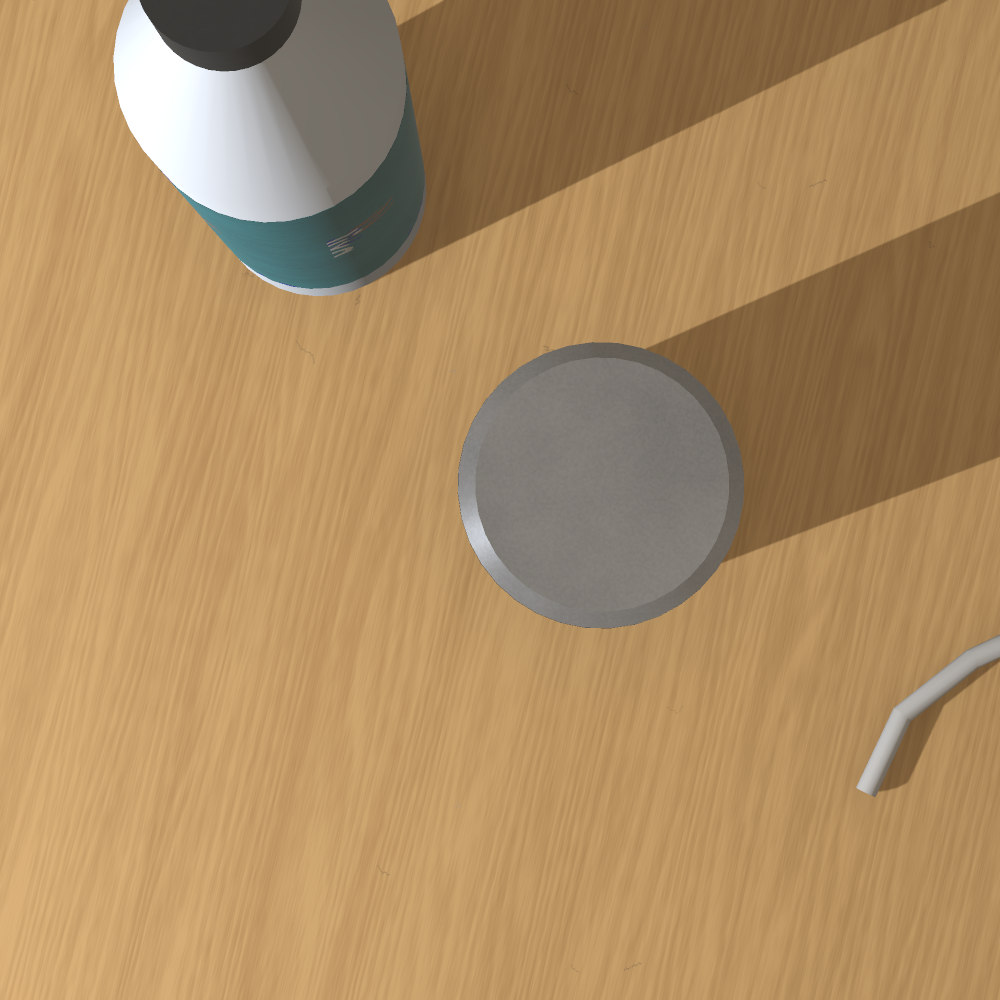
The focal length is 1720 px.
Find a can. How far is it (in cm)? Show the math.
Pixel: (600, 485)
Endpoints: (458, 485), (743, 485)
Apparent size = 743 - 458 = 285 px
True size ≈ 6.5 cm
Depth = focal length × true size / apparent size = 1720 × 6.5 / 285 = 39.2 cm
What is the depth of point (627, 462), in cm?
39.1
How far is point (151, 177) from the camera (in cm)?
51.6
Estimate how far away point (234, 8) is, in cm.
32.1
